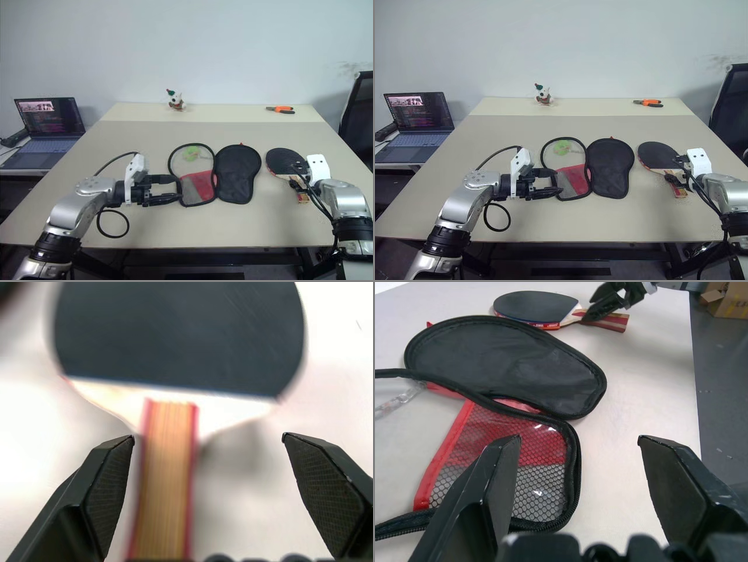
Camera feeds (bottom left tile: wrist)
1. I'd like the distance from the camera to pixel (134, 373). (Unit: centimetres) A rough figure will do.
The camera is 12 cm from pixel (134, 373).
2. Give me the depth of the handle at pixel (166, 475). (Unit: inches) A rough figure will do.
Roughly 4 in from the viewpoint.
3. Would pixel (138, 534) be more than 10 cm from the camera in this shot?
No
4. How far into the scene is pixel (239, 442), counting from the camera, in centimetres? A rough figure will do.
It's roughly 12 cm from the lens.
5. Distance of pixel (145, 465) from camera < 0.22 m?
Yes
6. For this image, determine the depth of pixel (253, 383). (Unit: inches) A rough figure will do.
Maybe 5 in.
